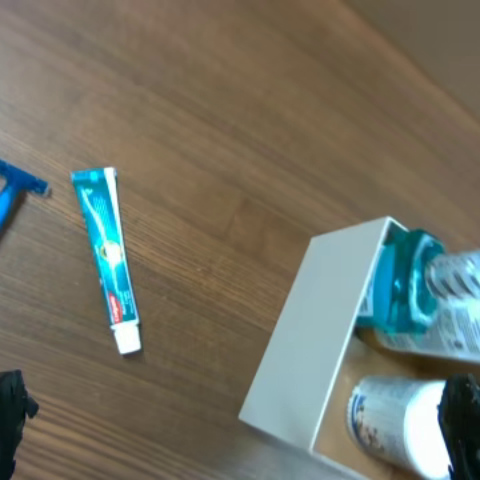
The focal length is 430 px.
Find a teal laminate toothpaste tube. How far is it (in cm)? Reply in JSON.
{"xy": [94, 182], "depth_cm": 33.5}
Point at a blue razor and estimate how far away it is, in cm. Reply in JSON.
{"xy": [23, 182], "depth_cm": 31.1}
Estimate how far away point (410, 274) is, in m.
0.302
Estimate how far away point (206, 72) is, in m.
0.406
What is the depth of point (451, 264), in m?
0.273
